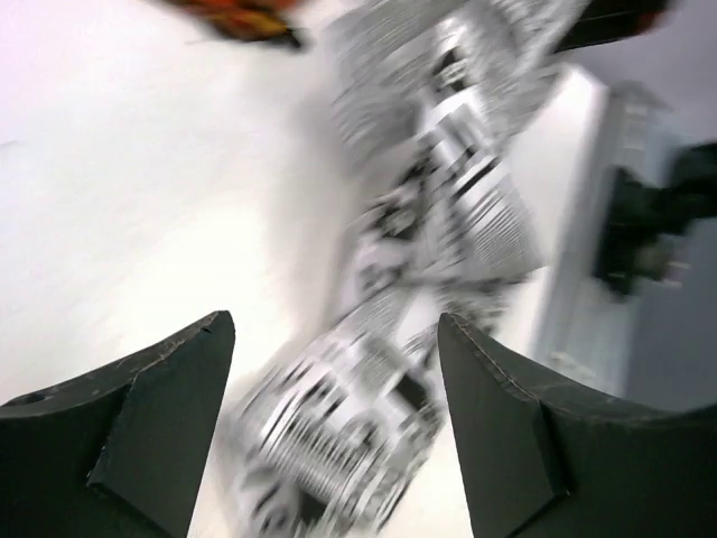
distance from the surface at x=662, y=94 to the surface at x=253, y=224 (cm) = 74.3
greater camera distance (the surface at x=662, y=94, the surface at x=312, y=122) = surface at x=662, y=94
nearest to cam (the surface at x=253, y=224|the surface at x=47, y=239) = surface at x=47, y=239
the surface at x=573, y=201 compared to the surface at x=85, y=254, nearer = surface at x=85, y=254
Euclidean distance the surface at x=85, y=254 to the surface at x=47, y=239 (cm) = 3.0
the surface at x=297, y=517 depth estimate (cm) = 33.2
